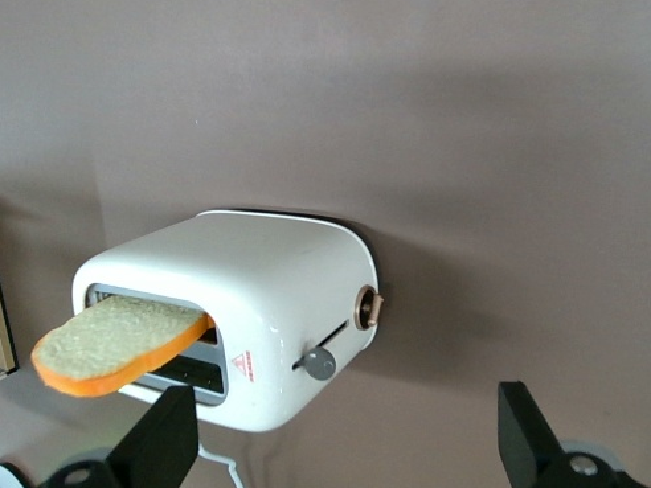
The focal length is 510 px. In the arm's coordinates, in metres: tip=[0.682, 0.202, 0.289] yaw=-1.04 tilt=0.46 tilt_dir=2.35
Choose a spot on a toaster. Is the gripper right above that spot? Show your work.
Toaster: pixel (261, 283)
Spot straight below the gripper: (530, 189)
Gap right in the picture ≈ -0.160 m
Gap up in the picture ≈ -0.051 m
Picture right, in the arm's axes = (cos(yaw), sin(yaw)) = (cos(-1.04), sin(-1.04)) = (0.506, -0.862)
Picture up, in the arm's axes = (-sin(yaw), cos(yaw)) = (0.862, 0.506)
Move = gap right × picture right + gap up × picture up = -0.160 × (0.506, -0.862) + (-0.051) × (0.862, 0.506) = (-0.125, 0.112) m
Goal = tip + move = (0.682, 0.202) + (-0.125, 0.112) = (0.557, 0.314) m
Distance to move = √((-0.125)² + 0.112²) = 0.168 m
Lined up (within 0.02 m)? 0.168 ≥ 0.02, so no
